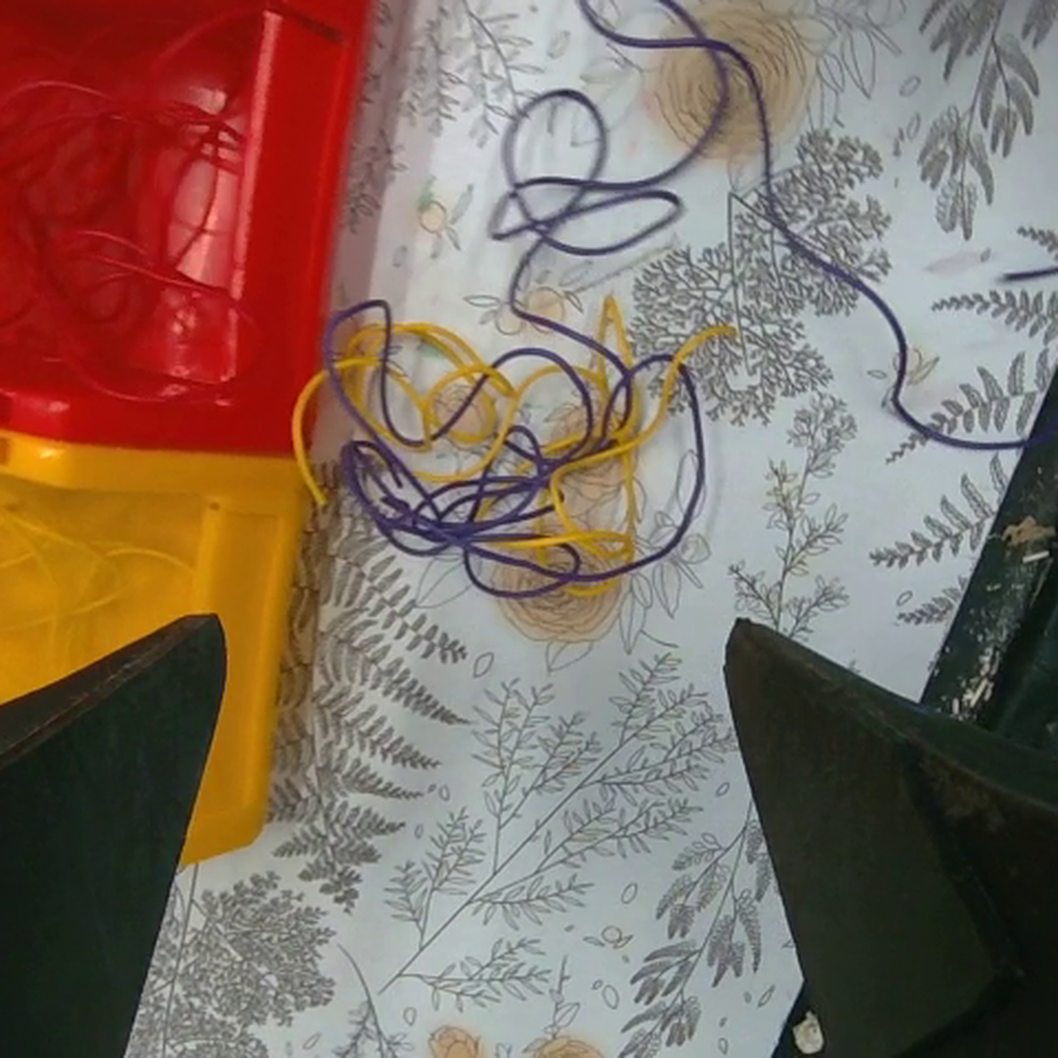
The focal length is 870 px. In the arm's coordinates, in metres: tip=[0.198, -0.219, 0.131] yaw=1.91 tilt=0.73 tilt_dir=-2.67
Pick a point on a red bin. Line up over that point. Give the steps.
Red bin: at (294, 239)
Where the gripper would land: (526, 538)
Error right in the picture: about -0.056 m
Error up in the picture: about 0.081 m
Picture right, in the arm's axes = (cos(yaw), sin(yaw)) = (cos(1.91), sin(1.91)) = (-0.333, 0.943)
Picture up, in the arm's axes = (-sin(yaw), cos(yaw)) = (-0.943, -0.333)
Move = error right * picture right + error up * picture up = -0.056 * (-0.333, 0.943) + 0.081 * (-0.943, -0.333) = (-0.058, -0.080) m
New position = tip + move = (0.198, -0.219) + (-0.058, -0.080) = (0.140, -0.299) m
Distance to move = sqrt((-0.058)^2 + (-0.080)^2) = 0.099 m
Already lined up (within 0.02 m)? 0.099 >= 0.02, so no
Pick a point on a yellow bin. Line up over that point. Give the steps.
Yellow bin: at (247, 596)
Where the gripper would land: (526, 538)
Error right in the picture: about -0.073 m
Error up in the picture: about -0.012 m
Picture right, in the arm's axes = (cos(yaw), sin(yaw)) = (cos(1.91), sin(1.91)) = (-0.333, 0.943)
Picture up, in the arm's axes = (-sin(yaw), cos(yaw)) = (-0.943, -0.333)
Move = error right * picture right + error up * picture up = -0.073 * (-0.333, 0.943) + (-0.012) * (-0.943, -0.333) = (0.036, -0.065) m
New position = tip + move = (0.198, -0.219) + (0.036, -0.065) = (0.234, -0.284) m
Distance to move = sqrt(0.036^2 + (-0.065)^2) = 0.074 m
Already lined up (within 0.02 m)? 0.074 >= 0.02, so no
